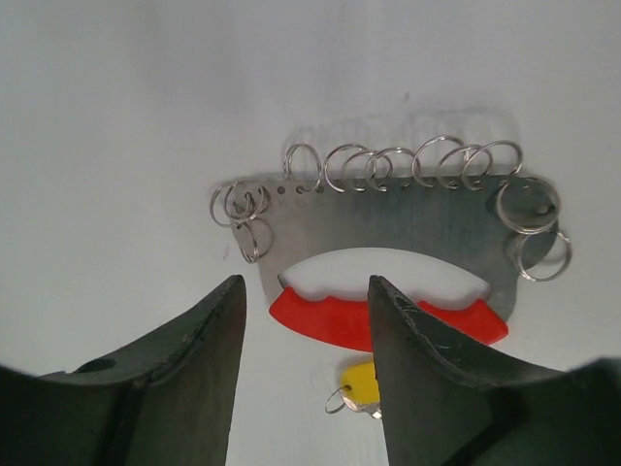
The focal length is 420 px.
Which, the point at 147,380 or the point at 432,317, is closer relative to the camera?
the point at 147,380

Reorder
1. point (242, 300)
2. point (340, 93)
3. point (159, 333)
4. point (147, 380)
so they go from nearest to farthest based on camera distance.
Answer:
point (147, 380), point (159, 333), point (242, 300), point (340, 93)

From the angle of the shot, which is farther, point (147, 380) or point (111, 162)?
point (111, 162)

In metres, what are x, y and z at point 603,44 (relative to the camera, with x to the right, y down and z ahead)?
(0.103, -0.067, 0.146)

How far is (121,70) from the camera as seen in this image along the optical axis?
0.706 ft

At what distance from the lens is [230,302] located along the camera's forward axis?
0.388 ft

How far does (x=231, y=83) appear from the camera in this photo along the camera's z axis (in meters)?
0.20

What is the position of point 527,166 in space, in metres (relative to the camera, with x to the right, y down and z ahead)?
(0.086, -0.026, 0.165)

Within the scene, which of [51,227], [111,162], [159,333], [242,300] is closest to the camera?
[159,333]

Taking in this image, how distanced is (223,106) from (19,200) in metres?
0.17

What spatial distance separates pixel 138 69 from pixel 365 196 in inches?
5.24

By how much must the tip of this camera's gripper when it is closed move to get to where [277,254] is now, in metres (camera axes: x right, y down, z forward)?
(-0.015, -0.007, 0.066)

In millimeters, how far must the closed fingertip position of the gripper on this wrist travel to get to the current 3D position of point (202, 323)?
57

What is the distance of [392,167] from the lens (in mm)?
183

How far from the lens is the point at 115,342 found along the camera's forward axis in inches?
10.96

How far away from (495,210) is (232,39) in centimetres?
13.9

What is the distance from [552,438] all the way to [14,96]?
30.4 centimetres

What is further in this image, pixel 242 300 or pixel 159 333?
pixel 242 300

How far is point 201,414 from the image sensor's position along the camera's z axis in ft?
0.29

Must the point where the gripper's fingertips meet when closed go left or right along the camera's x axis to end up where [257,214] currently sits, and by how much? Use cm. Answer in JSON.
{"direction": "left", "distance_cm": 2.5}

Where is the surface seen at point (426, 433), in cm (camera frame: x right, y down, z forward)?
(2.1, 3.6, 7.4)

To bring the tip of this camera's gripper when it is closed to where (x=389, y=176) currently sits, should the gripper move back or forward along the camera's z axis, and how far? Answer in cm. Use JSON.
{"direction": "forward", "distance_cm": 3.5}

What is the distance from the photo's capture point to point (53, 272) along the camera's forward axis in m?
0.28

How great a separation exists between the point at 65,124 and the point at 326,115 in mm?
158

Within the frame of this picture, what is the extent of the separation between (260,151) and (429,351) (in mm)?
145

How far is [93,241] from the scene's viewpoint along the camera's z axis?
25.8 cm

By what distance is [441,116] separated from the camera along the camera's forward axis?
0.17 m
